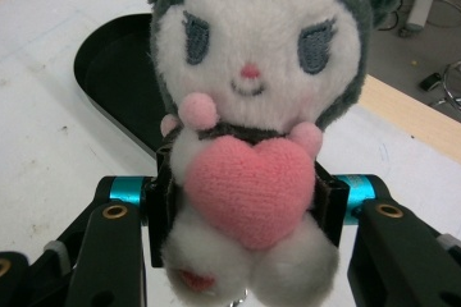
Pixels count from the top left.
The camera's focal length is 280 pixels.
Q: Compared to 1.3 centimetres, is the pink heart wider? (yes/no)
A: Yes.
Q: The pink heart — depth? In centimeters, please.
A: 6.4
